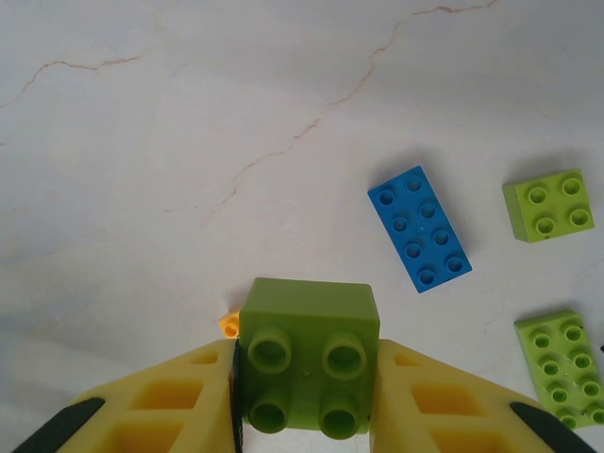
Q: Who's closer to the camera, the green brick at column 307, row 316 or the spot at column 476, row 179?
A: The green brick at column 307, row 316
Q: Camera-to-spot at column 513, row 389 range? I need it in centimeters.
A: 21.9 cm
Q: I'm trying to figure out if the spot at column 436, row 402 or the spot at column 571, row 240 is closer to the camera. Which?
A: The spot at column 436, row 402
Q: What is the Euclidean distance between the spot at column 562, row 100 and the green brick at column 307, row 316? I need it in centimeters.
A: 20.4 cm
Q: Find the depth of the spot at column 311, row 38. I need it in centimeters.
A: 21.9 cm
